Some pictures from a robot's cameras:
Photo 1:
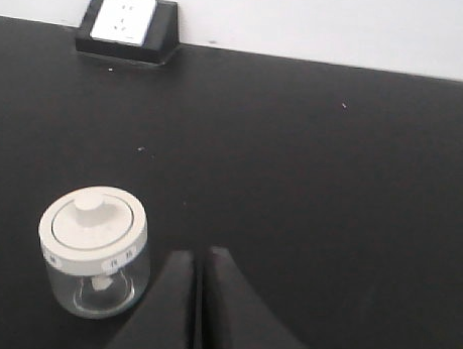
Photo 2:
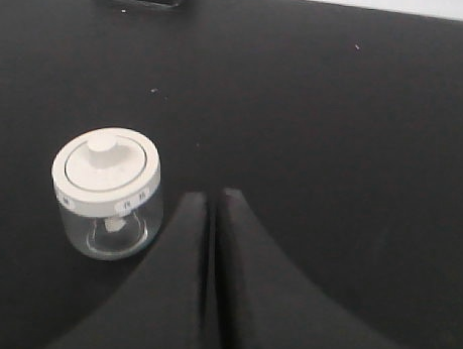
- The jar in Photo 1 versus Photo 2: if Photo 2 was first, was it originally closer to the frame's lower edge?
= no
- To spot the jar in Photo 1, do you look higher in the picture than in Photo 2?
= no
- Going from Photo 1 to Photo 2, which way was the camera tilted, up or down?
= down
